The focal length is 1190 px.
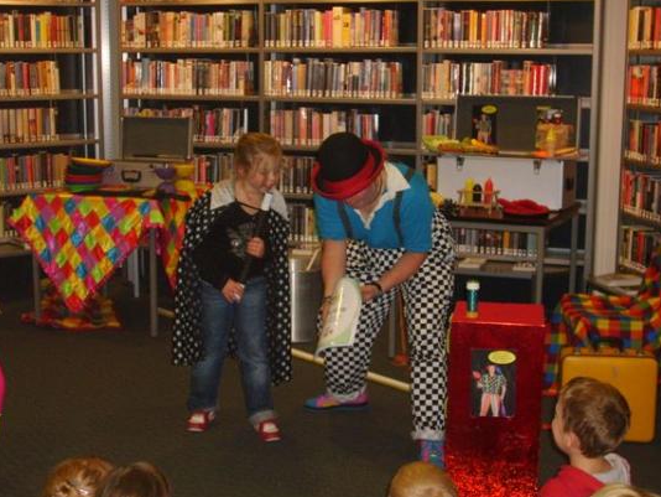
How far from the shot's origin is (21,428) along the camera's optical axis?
510 cm

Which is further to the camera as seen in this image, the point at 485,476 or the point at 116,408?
the point at 116,408

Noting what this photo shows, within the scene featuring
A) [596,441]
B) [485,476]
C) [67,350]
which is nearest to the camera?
[596,441]

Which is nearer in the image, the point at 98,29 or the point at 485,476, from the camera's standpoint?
the point at 485,476

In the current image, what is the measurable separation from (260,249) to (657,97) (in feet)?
10.2

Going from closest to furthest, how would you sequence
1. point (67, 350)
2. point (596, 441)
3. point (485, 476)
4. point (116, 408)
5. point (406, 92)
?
point (596, 441)
point (485, 476)
point (116, 408)
point (67, 350)
point (406, 92)

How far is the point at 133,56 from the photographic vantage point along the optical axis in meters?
8.78

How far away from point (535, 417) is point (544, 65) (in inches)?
159

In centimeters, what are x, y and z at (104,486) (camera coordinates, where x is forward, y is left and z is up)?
(239, 45, -48)

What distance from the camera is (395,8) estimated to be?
8.00 m

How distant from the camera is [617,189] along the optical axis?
24.1 feet

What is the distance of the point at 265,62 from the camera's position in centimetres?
825

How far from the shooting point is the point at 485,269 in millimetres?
7412

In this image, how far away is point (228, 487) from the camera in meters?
4.43

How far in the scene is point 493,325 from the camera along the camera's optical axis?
12.9 feet

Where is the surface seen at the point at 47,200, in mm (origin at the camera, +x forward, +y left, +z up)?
(6626, 1579, 270)

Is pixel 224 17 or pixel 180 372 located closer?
pixel 180 372

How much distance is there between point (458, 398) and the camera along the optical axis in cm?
402

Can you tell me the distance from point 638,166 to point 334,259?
3188 mm

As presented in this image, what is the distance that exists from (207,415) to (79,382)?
1.00 meters

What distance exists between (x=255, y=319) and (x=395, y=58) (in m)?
3.67

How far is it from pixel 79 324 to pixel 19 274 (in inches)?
66.1

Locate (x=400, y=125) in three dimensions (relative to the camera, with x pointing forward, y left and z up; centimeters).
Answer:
(816, -48, 84)
